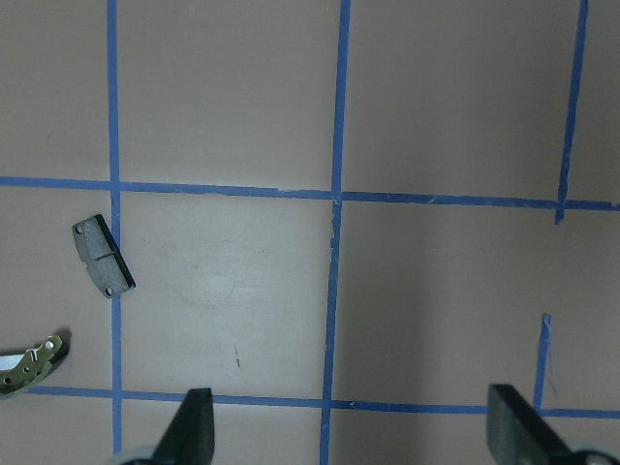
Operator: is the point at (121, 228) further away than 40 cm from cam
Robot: Yes
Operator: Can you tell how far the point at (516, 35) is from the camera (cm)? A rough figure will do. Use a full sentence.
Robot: From the lens, the point at (516, 35) is about 46 cm away.
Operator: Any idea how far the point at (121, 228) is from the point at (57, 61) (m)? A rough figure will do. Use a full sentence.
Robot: Measured in 3D, the distance from the point at (121, 228) to the point at (57, 61) is 0.19 m.
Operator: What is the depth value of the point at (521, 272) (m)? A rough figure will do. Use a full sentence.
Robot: The camera sees the point at (521, 272) at a depth of 0.50 m.
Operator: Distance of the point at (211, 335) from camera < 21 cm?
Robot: No
